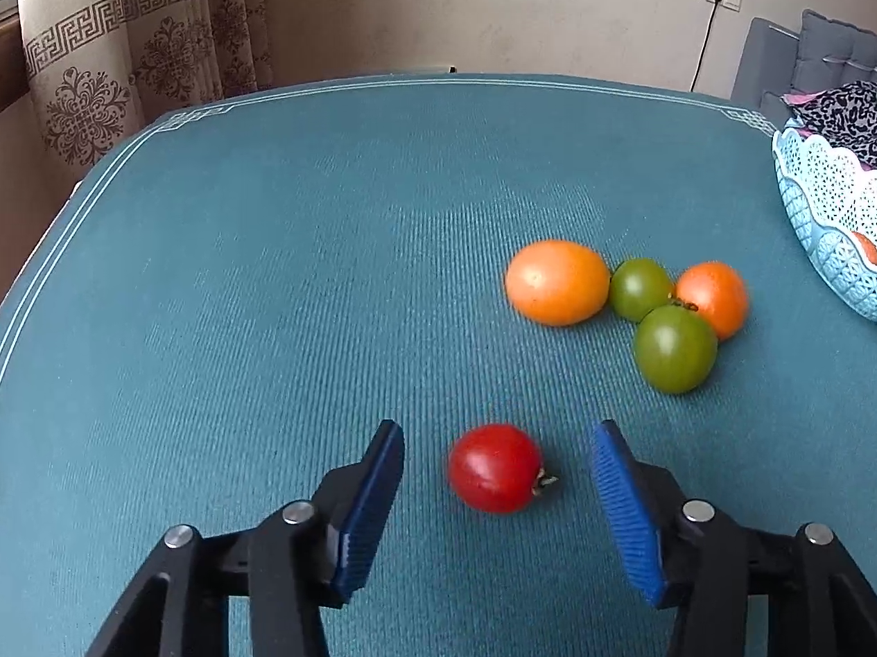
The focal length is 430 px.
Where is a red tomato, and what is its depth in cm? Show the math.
Location: (497, 474)
Opposite edges: (454, 492), (536, 447)
Size in the image = sqrt((536 - 454)^2 + (492 - 447)^2) = 94 px
Physical size ≈ 2.8 cm
Depth = focal length * physical size / size in the image = 430 * 2.8 / 94 = 12.8 cm
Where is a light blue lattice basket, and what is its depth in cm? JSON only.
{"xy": [832, 199], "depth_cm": 27.9}
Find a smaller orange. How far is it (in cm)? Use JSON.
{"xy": [713, 286], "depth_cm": 17.1}
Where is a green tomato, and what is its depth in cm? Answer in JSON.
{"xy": [674, 339], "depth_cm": 15.0}
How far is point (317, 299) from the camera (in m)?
0.180
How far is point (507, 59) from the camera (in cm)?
120.7
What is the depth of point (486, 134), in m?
0.301
